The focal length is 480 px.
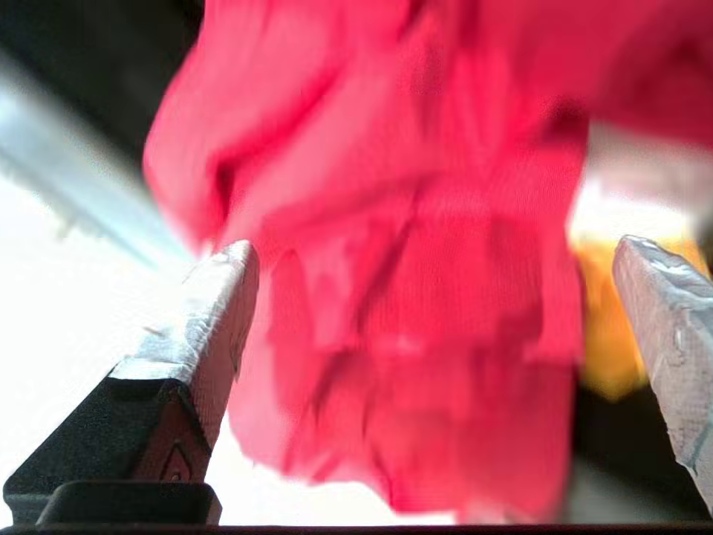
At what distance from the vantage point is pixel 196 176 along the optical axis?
0.534 ft

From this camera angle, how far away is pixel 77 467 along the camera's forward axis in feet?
0.218

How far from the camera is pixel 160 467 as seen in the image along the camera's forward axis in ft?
0.239

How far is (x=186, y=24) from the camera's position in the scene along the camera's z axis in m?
0.198

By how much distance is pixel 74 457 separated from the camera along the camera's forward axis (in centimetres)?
6.8

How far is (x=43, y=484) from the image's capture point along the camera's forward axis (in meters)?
0.065

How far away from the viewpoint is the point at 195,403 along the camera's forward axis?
0.084 m

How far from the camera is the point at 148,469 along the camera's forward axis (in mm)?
69

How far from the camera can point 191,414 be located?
3.27 inches
